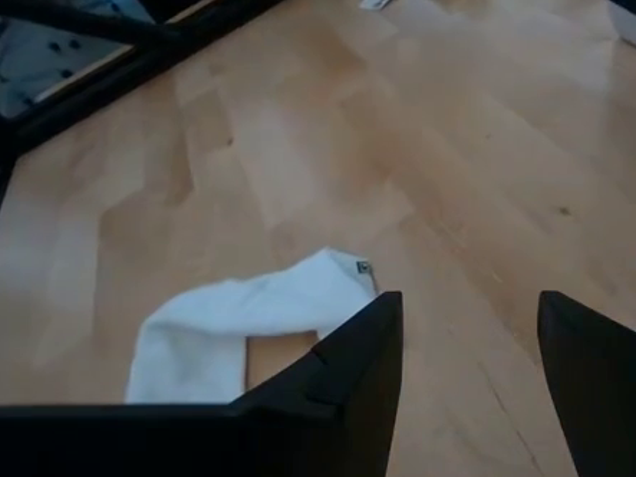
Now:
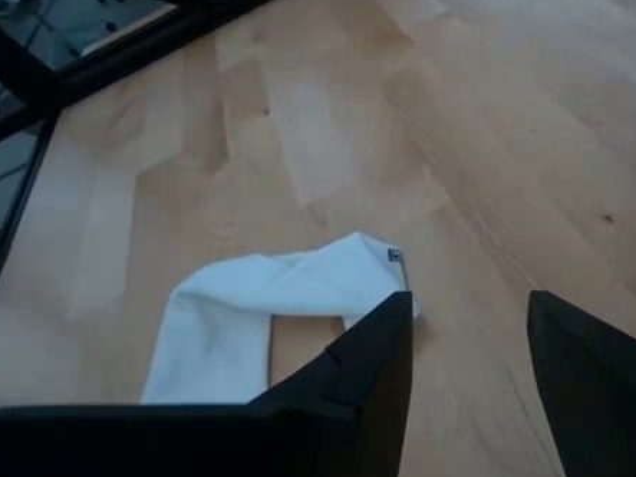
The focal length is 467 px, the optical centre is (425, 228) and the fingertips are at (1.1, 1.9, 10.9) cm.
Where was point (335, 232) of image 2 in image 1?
[303, 250]
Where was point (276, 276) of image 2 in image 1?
[247, 299]
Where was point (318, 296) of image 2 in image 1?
[290, 314]
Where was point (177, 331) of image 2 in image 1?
[150, 363]
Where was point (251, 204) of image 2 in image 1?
[219, 232]
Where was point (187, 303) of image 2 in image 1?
[158, 335]
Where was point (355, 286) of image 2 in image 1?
[326, 300]
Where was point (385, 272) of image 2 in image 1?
[355, 284]
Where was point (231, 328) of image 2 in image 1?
[205, 354]
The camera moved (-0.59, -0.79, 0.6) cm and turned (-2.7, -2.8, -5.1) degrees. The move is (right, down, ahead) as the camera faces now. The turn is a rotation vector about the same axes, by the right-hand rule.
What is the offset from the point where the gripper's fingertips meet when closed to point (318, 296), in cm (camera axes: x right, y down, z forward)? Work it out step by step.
In image 1: (290, 314)
Lens distortion: small
Corrected for the turn = (290, 314) rotated by (2.7, 2.8, 5.1) degrees = (309, 279)
Shift in y = 279 − 296 = -17 px
Pixels from centre = 279 − 228 = 51 px
Depth = (focal length × move down − pixels from centre × move ahead) / shift = (467 × (-0.79) − 51 × 0.6) / (-17) = (-368.93 − 30.6) / (-17) = -399.53 / (-17) = 23.5 cm
Right of the camera = (x − centre x) × depth / focal length = (318 − 425) × 23.5 / 467 = -5.4 cm
Down from the camera = (y − centre y) × depth / focal length = (296 − 228) × 23.5 / 467 = 3.4 cm
Offset = (right, down, depth) − fingertips = (-5.4, 3.4, 23.5) − (1.1, 1.9, 10.9) = (-6.5, 1.5, 12.6) cm
Is that point where the fingertips would close? no
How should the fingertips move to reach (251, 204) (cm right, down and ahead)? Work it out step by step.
In image 1: (219, 232)
Lens distortion: small
Corrected for the turn = (219, 232) rotated by (2.7, 2.8, 5.1) degrees = (247, 193)
Shift in y = 193 − 204 = -11 px
Pixels from centre = 193 − 228 = -35 px
Depth = (focal length × move down − pixels from centre × move ahead) / shift = (467 × (-0.79) − (-35) × 0.6) / (-11) = (-368.93 − (-21)) / (-11) = -347.93 / (-11) = 31.6 cm
Right of the camera = (x − centre x) × depth / focal length = (251 − 425) × 31.6 / 467 = -11.8 cm
Down from the camera = (y − centre y) × depth / focal length = (204 − 228) × 31.6 / 467 = -1.6 cm
Offset = (right, down, depth) − fingertips = (-11.8, -1.6, 31.6) − (1.1, 1.9, 10.9) = (-12.9, -3.5, 20.7) cm
Is that point where the fingertips would close? no
